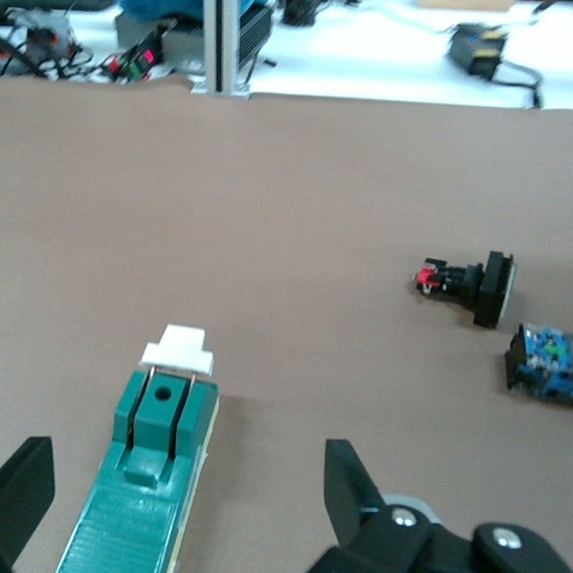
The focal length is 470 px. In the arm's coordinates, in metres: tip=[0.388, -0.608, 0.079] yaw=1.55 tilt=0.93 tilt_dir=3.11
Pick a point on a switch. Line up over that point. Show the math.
Switch: at (148, 478)
Spot straight below the gripper: (197, 554)
Error right in the image ≈ -0.022 m
Error up in the image ≈ 0.021 m
Image right, in the arm's axes = (cos(yaw), sin(yaw)) = (cos(1.55), sin(1.55)) = (0.021, 1.000)
Image up, in the arm's axes = (-sin(yaw), cos(yaw)) = (-1.000, 0.021)
Move = error right * image right + error up * image up = -0.022 * (0.021, 1.000) + 0.021 * (-1.000, 0.021) = (-0.021, -0.022) m
Goal = tip + move = (0.388, -0.608) + (-0.021, -0.022) = (0.367, -0.630) m
Length of the move = sqrt((-0.021)^2 + (-0.022)^2) = 0.030 m
Lined up before moving (within 0.02 m)? 0.030 >= 0.02, so no
